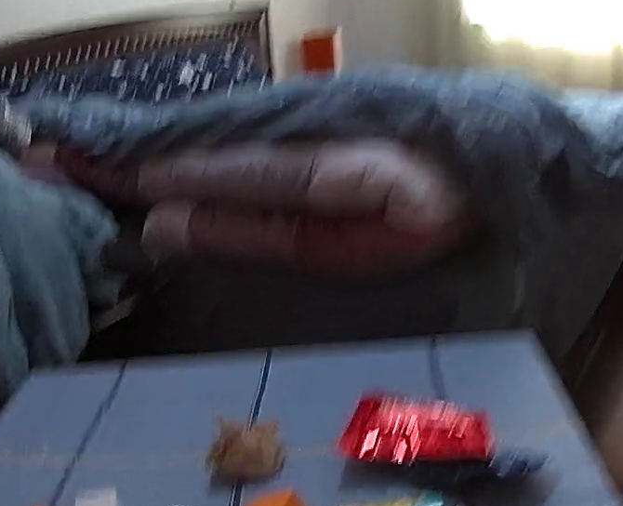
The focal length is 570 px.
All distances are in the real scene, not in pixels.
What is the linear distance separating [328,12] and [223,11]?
0.934 meters

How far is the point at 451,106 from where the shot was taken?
24.59 inches

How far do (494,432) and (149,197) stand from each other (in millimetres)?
741

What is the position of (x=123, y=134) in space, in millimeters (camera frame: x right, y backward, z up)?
(-361, -1025, 229)

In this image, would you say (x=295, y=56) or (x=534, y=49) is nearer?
(x=534, y=49)

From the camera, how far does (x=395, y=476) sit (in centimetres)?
39.3

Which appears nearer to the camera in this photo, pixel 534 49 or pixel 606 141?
pixel 606 141

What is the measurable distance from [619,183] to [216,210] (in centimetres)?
93.6

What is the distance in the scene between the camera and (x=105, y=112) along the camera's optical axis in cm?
118.7

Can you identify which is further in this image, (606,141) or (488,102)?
(606,141)

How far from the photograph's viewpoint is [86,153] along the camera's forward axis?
3.682ft

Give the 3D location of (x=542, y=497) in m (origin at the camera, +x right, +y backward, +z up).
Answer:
(0.158, -0.347, -0.170)

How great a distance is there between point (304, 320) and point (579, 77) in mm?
2692

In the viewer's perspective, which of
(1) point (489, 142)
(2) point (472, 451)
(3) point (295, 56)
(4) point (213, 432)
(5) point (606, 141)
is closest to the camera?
(2) point (472, 451)

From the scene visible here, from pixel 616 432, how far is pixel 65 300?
3.709ft

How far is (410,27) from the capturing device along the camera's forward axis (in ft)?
10.910

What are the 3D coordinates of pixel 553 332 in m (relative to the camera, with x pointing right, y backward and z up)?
(0.444, -0.975, -0.141)

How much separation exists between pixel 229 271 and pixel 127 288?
0.255 m

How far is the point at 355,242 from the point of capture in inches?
27.06

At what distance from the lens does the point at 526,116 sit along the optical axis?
65.4 cm

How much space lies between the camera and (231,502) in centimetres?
39.3

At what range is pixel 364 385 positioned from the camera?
515 millimetres

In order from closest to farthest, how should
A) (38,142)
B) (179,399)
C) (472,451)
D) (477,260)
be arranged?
(472,451) → (179,399) → (477,260) → (38,142)
